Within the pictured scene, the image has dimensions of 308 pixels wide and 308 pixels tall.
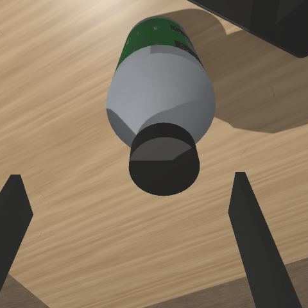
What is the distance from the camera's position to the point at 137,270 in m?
0.478

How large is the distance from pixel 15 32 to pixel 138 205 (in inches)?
9.72

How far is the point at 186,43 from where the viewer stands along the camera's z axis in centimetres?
20.7

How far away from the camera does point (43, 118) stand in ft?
1.109

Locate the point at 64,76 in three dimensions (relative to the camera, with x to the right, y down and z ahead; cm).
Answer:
(-9.4, -8.0, 31.3)

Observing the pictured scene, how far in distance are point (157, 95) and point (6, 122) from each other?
10.14 inches

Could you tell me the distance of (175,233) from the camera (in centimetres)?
43.6

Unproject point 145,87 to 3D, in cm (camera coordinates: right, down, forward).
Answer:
(-0.4, -3.3, 15.1)

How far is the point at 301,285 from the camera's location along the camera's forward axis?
6.008 feet

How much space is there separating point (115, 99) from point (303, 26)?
216mm

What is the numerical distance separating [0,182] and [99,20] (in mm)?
239

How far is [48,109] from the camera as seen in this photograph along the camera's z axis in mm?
332

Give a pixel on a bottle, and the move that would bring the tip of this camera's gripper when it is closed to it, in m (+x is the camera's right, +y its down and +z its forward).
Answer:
(160, 101), offset (0.014, -0.042, 0.013)

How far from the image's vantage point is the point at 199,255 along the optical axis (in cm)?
46.1

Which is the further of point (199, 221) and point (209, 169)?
point (199, 221)

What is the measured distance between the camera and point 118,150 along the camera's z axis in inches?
14.22
